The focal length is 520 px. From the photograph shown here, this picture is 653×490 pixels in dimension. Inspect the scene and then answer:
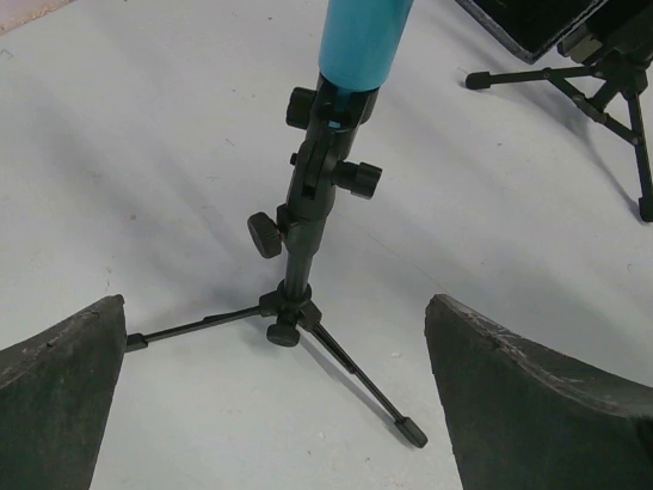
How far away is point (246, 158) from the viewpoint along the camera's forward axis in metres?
0.43

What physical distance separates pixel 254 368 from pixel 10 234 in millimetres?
215

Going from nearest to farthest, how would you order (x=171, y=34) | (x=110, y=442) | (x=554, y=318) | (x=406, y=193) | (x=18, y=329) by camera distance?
(x=110, y=442) → (x=18, y=329) → (x=554, y=318) → (x=406, y=193) → (x=171, y=34)

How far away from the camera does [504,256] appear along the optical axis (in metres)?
0.42

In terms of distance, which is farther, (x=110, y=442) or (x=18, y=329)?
(x=18, y=329)

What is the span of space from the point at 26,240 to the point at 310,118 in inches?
10.91

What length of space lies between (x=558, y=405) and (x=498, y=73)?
0.49m

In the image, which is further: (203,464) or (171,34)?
(171,34)

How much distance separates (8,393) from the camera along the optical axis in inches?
3.18

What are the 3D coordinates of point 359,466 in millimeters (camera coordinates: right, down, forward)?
(21, 143, 335)

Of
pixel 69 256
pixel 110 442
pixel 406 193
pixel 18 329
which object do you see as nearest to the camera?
pixel 110 442

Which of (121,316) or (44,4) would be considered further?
(44,4)

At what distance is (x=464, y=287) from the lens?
0.40 m

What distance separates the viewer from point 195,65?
0.47m

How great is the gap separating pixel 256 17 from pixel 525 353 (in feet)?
1.60

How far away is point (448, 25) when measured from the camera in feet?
1.75

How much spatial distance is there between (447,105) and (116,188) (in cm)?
30.3

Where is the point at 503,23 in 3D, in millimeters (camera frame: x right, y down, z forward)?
(57, -72, 170)

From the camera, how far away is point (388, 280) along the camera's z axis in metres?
0.40

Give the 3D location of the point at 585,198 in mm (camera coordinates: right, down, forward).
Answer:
(218, -39, 454)

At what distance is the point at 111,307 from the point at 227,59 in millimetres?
397

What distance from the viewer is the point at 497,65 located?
1.688 feet

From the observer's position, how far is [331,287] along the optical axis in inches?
15.28
